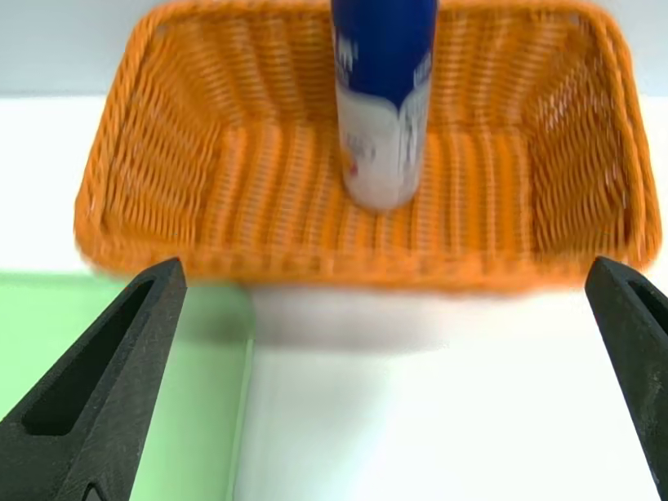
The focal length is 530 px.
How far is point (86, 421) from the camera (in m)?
0.07
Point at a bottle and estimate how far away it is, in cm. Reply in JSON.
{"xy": [383, 27], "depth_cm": 24.2}
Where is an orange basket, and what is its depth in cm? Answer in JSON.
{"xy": [212, 190], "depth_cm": 37.8}
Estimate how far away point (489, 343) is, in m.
0.33
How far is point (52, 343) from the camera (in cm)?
34.2
